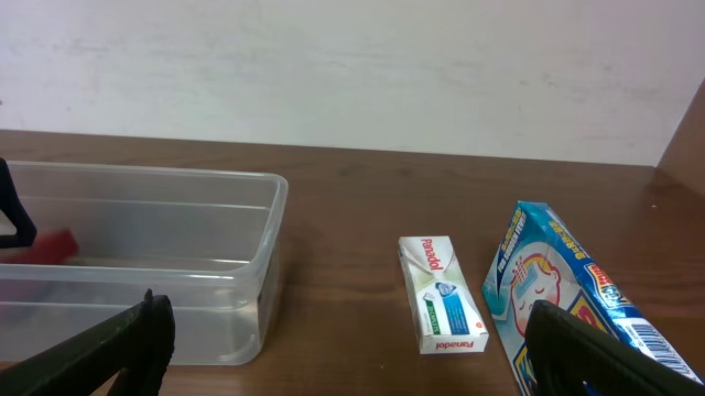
Does the white Panadol box measure less than 0.03 m from side to side?
no
Please tell me the depth of the container as seen from the camera. Use m. Round it. Digits only.
0.34
From the camera, how far is the white Panadol box? Use m. Round it. Digits only.
0.27
